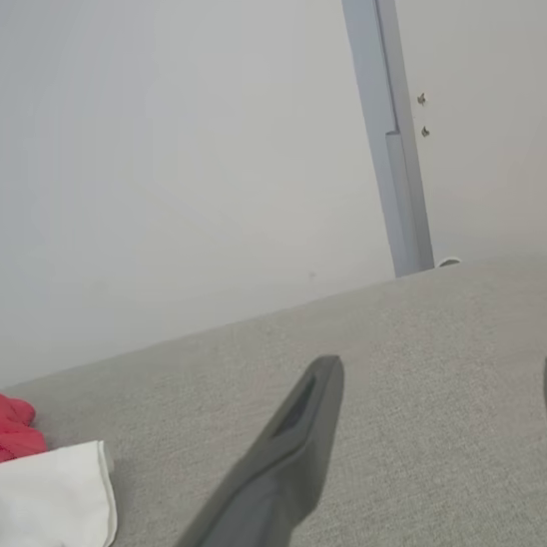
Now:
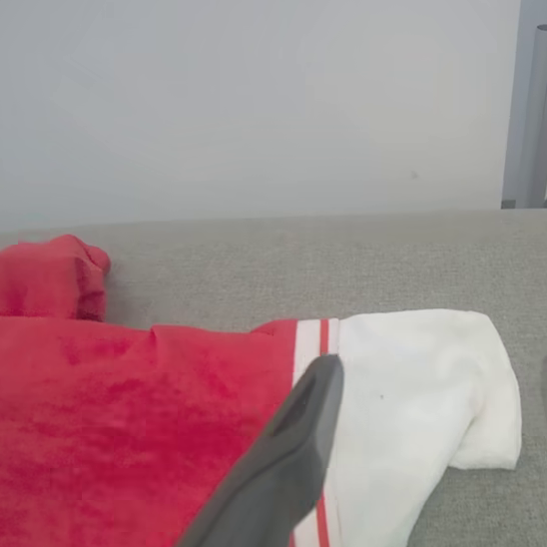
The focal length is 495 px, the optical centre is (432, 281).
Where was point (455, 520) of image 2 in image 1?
[401, 522]
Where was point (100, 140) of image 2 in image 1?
out of view
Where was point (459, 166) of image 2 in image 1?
[354, 258]
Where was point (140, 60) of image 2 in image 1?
[33, 229]
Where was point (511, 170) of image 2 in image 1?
[400, 251]
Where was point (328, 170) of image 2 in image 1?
[233, 290]
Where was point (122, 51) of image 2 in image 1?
[14, 224]
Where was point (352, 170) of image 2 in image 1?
[256, 284]
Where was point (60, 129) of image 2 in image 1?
out of view
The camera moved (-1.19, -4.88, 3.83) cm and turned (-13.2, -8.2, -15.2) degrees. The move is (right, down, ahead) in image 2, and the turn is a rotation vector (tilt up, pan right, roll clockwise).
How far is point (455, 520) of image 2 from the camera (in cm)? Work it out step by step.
Same point in image 1: (401, 522)
Lens distortion: small
Corrected for the turn = (401, 522) rotated by (13.2, 8.2, 15.2) degrees = (428, 387)
Shift in y = 387 - 520 = -133 px
Pixels from centre = 387 - 281 = 106 px
Depth = (focal length * move down - pixels from centre * move ahead) / shift = (495 * (-4.88) - 106 * 3.83) / (-133) = (-2415.6 - 405.98) / (-133) = -2821.58 / (-133) = 21.2 cm
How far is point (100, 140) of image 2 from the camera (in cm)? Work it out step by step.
Same point in image 1: out of view, so can't triangulate
Depth by eye: about 47.4 cm
